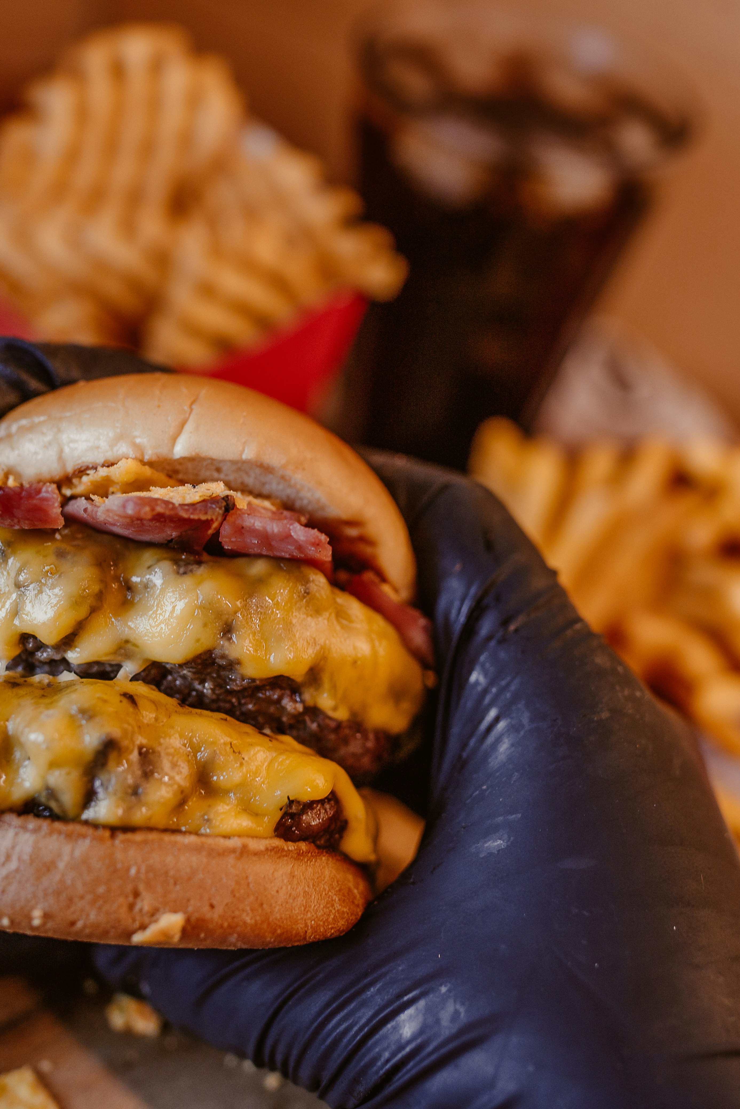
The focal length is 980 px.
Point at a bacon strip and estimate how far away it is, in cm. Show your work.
Pixel: (151, 518)
Opposite edges: (63, 511), (220, 525)
Apparent span = √((220 - 63)² + (525 - 511)²) = 158 px
Real span ≈ 2.9 cm
Distance = focal length · real span / apparent span = 980 · 2.9 / 158 = 18.0 cm
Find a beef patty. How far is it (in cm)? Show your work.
Pixel: (236, 702)
Opposite edges: (23, 639), (396, 749)
Apparent span = √((396 - 23)² + (749 - 639)²) = 389 px
Real span ≈ 7.6 cm
Distance = focal length · real span / apparent span = 980 · 7.6 / 389 = 19.1 cm
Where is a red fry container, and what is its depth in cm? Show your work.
Pixel: (297, 354)
Opposite edges: (184, 372), (366, 305)
Apparent span = √((366 - 184)² + (372 - 305)²) = 194 px
Real span ≈ 6.7 cm
Distance = focal length · real span / apparent span = 980 · 6.7 / 194 = 33.8 cm
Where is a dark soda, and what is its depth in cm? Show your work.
Pixel: (489, 229)
Opposite edges: (416, 456), (546, 57)
Apparent span = √((546 - 416)² + (456 - 57)²) = 420 px
Real span ≈ 14.4 cm
Distance = focal length · real span / apparent span = 980 · 14.4 / 420 = 33.6 cm
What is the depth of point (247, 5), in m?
0.474
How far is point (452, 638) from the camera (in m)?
0.212
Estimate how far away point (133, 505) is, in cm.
17.9
